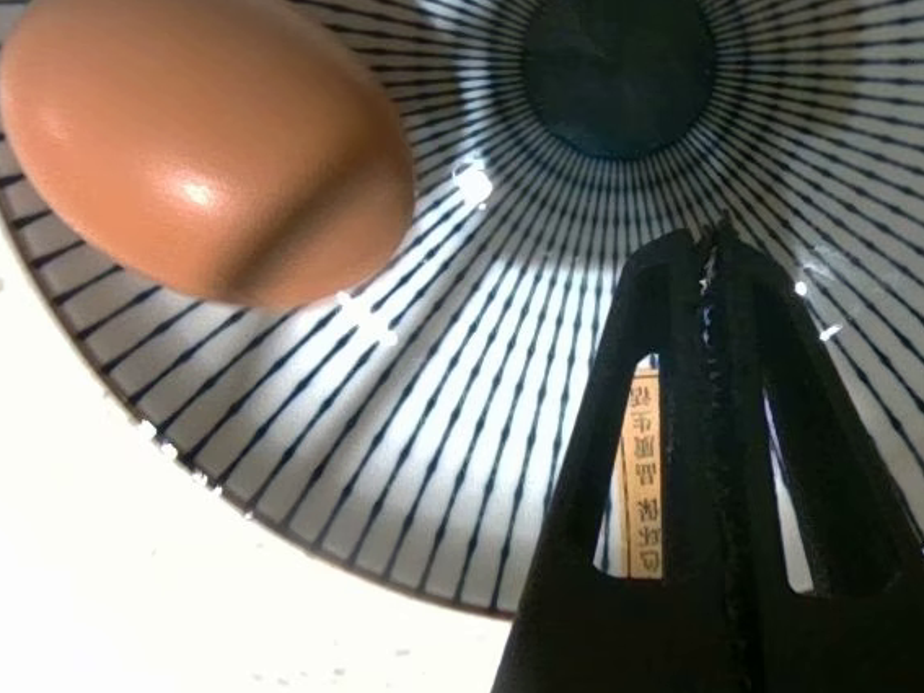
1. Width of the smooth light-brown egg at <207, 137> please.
Close to 57 millimeters.
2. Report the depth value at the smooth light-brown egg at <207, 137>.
Close to 134 millimeters.
